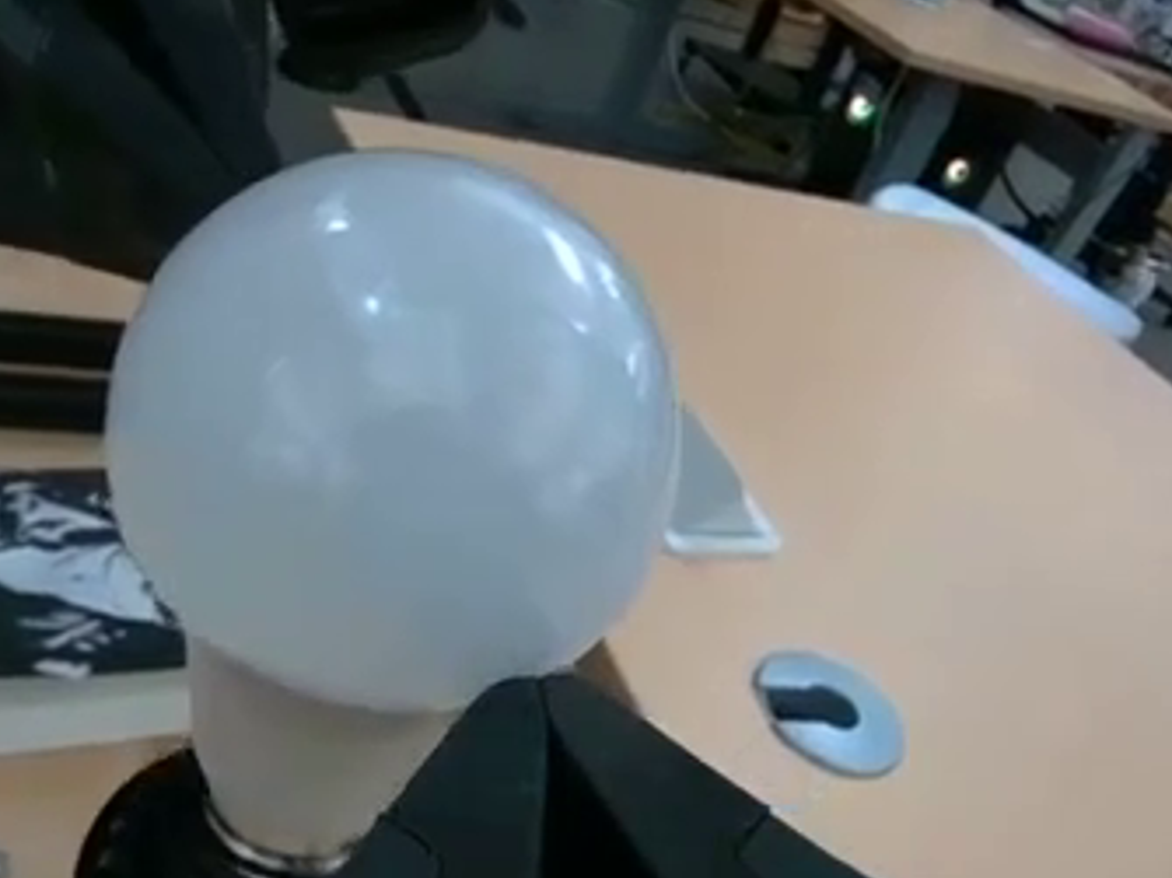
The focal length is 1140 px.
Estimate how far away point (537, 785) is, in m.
0.080
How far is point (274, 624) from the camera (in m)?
0.117
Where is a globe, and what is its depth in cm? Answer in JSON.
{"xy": [386, 435], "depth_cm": 11.0}
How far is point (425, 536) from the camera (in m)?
0.112
